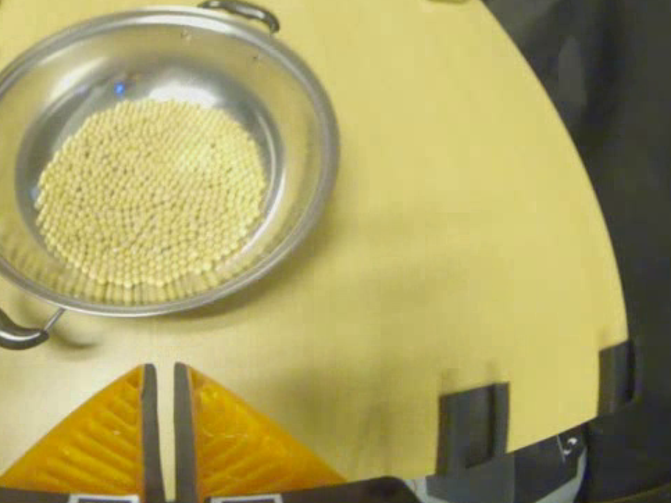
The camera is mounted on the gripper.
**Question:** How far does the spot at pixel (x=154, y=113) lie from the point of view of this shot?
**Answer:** It's about 13.3 in away.

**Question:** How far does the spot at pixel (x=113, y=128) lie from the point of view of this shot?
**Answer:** It's about 12.8 in away.

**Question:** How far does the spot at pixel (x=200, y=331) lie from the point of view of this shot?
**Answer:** It's about 11.4 in away.

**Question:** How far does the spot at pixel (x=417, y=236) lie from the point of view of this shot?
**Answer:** It's about 14.1 in away.

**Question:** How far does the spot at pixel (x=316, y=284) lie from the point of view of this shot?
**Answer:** It's about 12.7 in away.

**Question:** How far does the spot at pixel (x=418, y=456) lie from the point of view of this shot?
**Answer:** It's about 11.5 in away.

